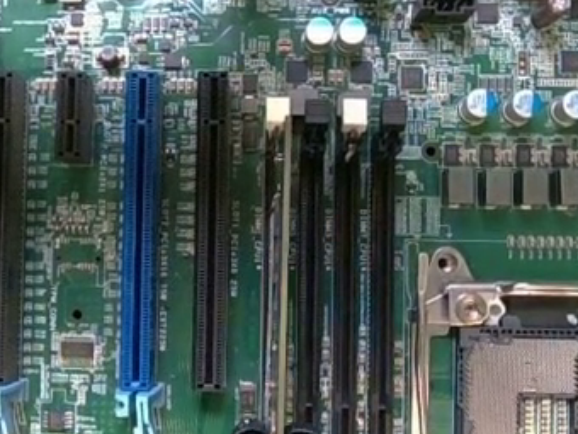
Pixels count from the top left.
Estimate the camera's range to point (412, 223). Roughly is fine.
Somewhere near 8 inches.

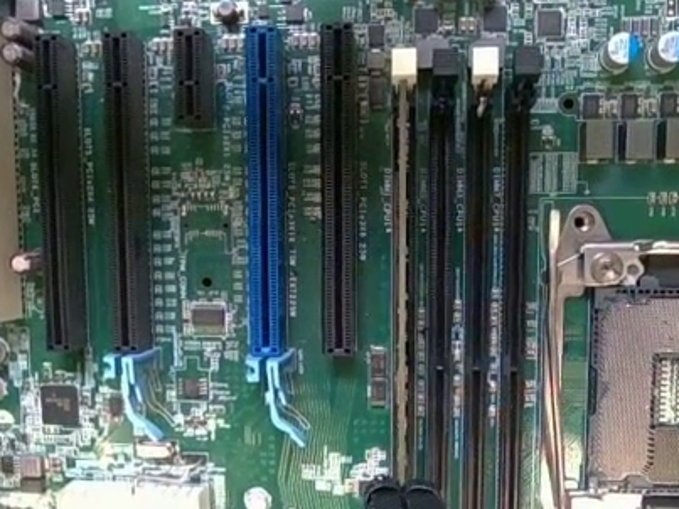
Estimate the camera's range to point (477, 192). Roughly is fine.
Somewhere near 7 inches.

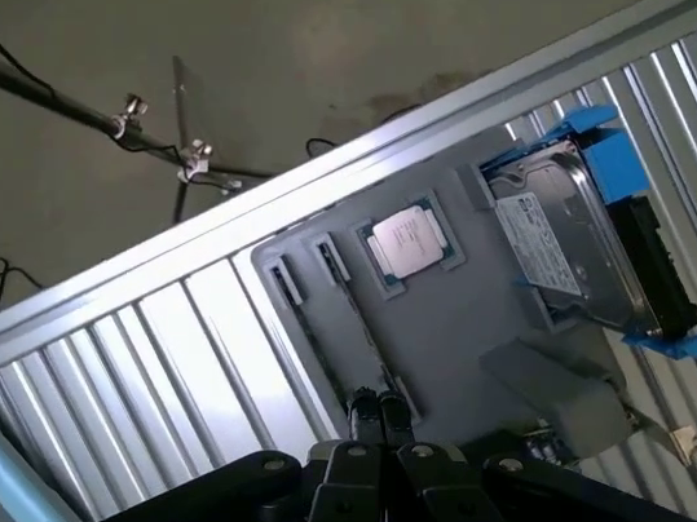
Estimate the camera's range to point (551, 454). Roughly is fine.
Somewhere near 12 inches.

